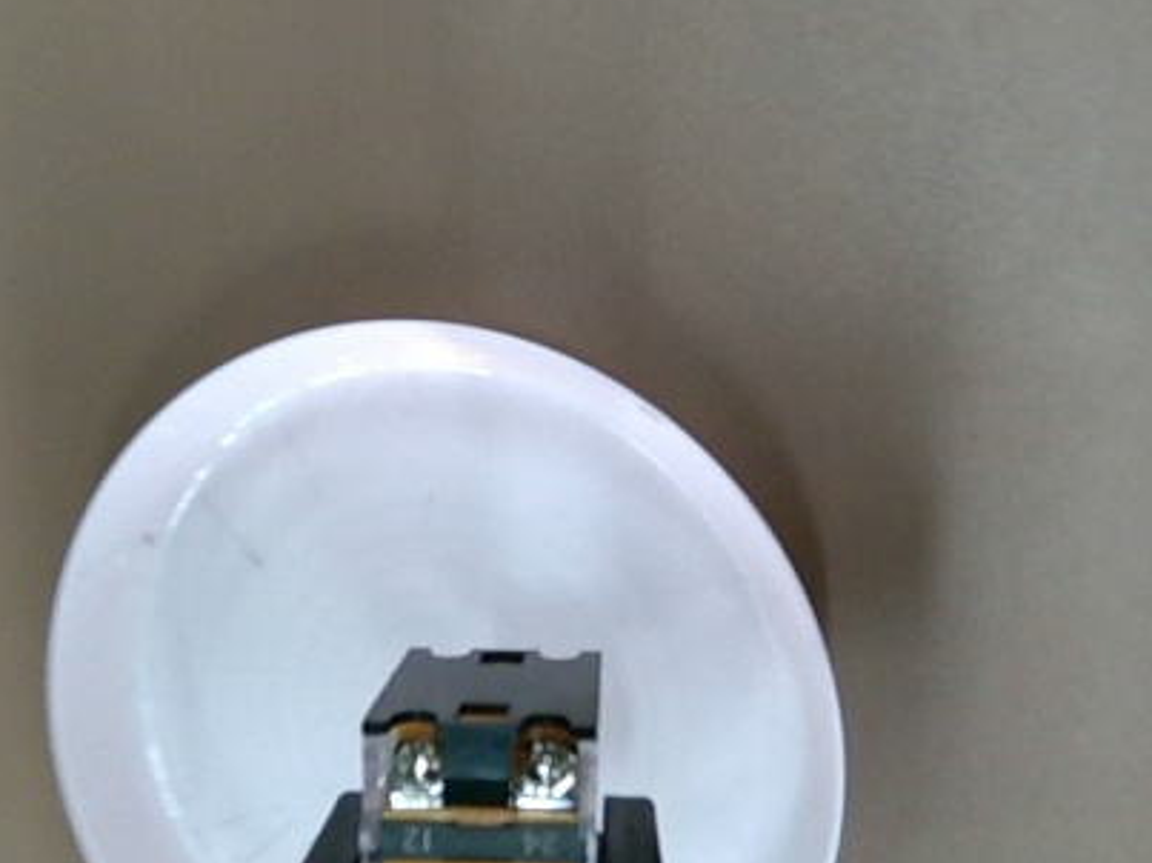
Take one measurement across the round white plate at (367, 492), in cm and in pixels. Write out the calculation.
Physical size ≈ 17.6 cm
Edge pixels: (53, 633), (822, 647)
Apparent size = sqrt((822 - 53)^2 + (647 - 633)^2) = 769 px
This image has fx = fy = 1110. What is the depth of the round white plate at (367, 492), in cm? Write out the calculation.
Distance = focal length * physical size / apparent size = 1110 * 17.6 / 769 = 25.4 cm
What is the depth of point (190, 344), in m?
0.260
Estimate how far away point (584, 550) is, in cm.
23.5
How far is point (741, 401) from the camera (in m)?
0.233
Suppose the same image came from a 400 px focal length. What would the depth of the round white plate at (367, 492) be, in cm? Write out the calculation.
Distance = focal length * physical size / apparent size = 400 * 17.6 / 769 = 9.2 cm
